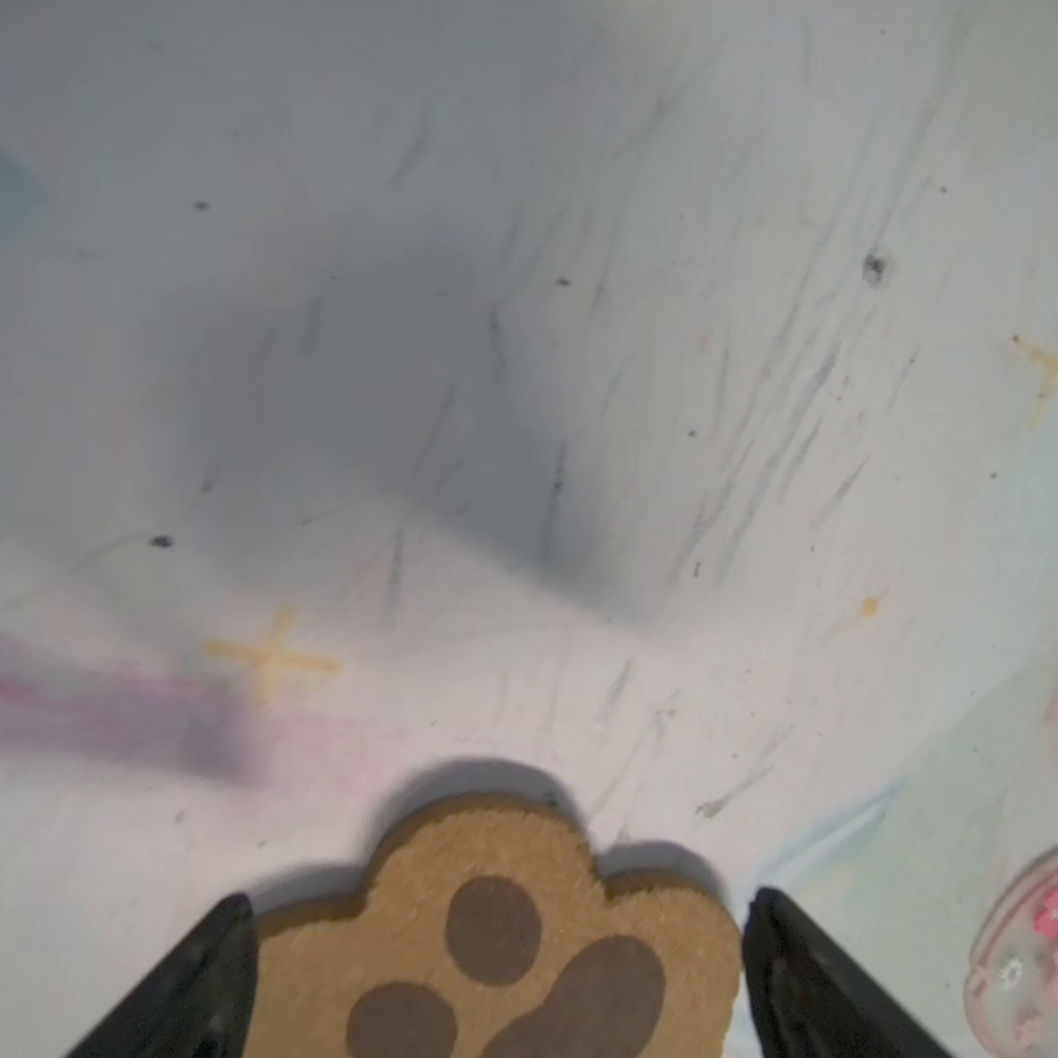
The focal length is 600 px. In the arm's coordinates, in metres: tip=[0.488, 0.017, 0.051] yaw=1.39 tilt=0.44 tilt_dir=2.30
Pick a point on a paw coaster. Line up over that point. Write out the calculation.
Paw coaster: pixel (498, 921)
Going straight down, the gripper lands at: (464, 799)
Offset right in the image: about 0.007 m
Offset up in the image: about -0.027 m
Image right, in the arm's axes = (cos(yaw), sin(yaw)) = (cos(1.39), sin(1.39)) = (0.180, 0.984)
Image up, in the arm's axes = (-sin(yaw), cos(yaw)) = (-0.984, 0.180)
Move = offset right * image right + offset up * image up = 0.007 * (0.180, 0.984) + (-0.027) * (-0.984, 0.180) = (0.028, 0.002) m
New position = tip + move = (0.488, 0.017) + (0.028, 0.002) = (0.516, 0.019) m
Length of the move = sqrt(0.028^2 + 0.002^2) = 0.028 m
Lined up before the move (within 0.02 m)? 0.028 >= 0.02, so no
